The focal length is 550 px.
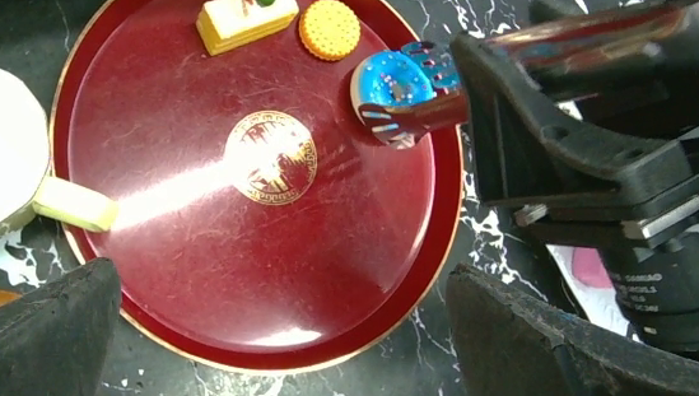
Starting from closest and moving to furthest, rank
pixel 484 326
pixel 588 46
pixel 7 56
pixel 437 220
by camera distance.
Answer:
pixel 484 326 < pixel 588 46 < pixel 7 56 < pixel 437 220

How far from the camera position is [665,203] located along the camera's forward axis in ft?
0.590

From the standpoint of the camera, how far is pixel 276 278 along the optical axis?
39.2cm

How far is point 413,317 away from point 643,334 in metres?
0.221

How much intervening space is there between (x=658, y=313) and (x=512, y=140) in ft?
0.288

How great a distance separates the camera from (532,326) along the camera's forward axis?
0.101 m

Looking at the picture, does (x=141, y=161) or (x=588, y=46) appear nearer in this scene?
(x=588, y=46)

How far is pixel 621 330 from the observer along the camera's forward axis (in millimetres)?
508

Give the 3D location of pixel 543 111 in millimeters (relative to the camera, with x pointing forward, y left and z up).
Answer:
(221, -74, 33)

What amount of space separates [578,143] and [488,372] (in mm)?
111

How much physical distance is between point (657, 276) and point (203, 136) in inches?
11.09

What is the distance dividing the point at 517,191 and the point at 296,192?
195mm

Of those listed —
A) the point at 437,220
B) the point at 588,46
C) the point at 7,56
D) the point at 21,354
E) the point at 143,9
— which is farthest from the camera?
the point at 437,220

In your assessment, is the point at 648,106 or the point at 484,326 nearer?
the point at 484,326

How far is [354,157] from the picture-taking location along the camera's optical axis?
1.415 feet

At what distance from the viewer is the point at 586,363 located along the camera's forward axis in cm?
8.5

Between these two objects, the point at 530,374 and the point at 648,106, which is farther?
the point at 648,106

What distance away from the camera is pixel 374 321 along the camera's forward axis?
412 millimetres

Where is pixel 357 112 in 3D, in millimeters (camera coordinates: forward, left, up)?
(422, -5, 65)

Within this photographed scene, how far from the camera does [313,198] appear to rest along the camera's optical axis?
41.3cm

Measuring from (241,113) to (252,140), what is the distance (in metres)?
0.021

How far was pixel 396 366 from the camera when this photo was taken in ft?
1.415

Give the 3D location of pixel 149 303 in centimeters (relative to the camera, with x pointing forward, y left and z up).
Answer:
(35.1, 13.2, -7.0)
